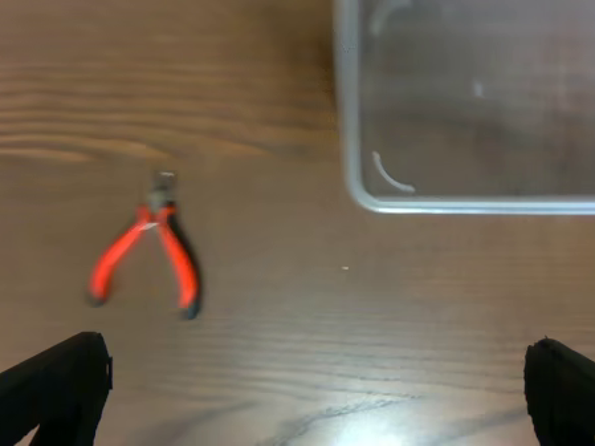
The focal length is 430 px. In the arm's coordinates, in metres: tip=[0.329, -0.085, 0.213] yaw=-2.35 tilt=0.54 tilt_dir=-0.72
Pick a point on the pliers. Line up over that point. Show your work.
Pliers: pixel (158, 211)
Where the gripper would land: (326, 280)
Gap right in the picture ≈ -0.124 m
Gap up in the picture ≈ 0.049 m
Picture right, in the arm's axes = (cos(yaw), sin(yaw)) = (cos(-2.35), sin(-2.35)) = (-0.703, -0.711)
Picture up, in the arm's axes = (-sin(yaw), cos(yaw)) = (0.711, -0.703)
Move = gap right * picture right + gap up * picture up = -0.124 * (-0.703, -0.711) + 0.049 * (0.711, -0.703) = (0.122, 0.054) m
Target = tip + move = (0.329, -0.085) + (0.122, 0.054) = (0.451, -0.031) m
Length of the move = sqrt(0.122^2 + 0.054^2) = 0.133 m
Lined up before moving (within 0.02 m)? 0.133 >= 0.02, so no
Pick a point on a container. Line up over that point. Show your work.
Container: pixel (537, 81)
Where the gripper would land: (326, 280)
Gap right in the picture ≈ 0.153 m
Gap up in the picture ≈ 0.145 m
Picture right, in the arm's axes = (cos(yaw), sin(yaw)) = (cos(-2.35), sin(-2.35)) = (-0.703, -0.711)
Picture up, in the arm's axes = (-sin(yaw), cos(yaw)) = (0.711, -0.703)
Move = gap right * picture right + gap up * picture up = 0.153 * (-0.703, -0.711) + 0.145 * (0.711, -0.703) = (-0.004, -0.211) m
Target = tip + move = (0.329, -0.085) + (-0.004, -0.211) = (0.325, -0.296) m
Length of the move = sqrt((-0.004)^2 + (-0.211)^2) = 0.211 m
Lined up before moving (within 0.02 m)? 0.211 >= 0.02, so no
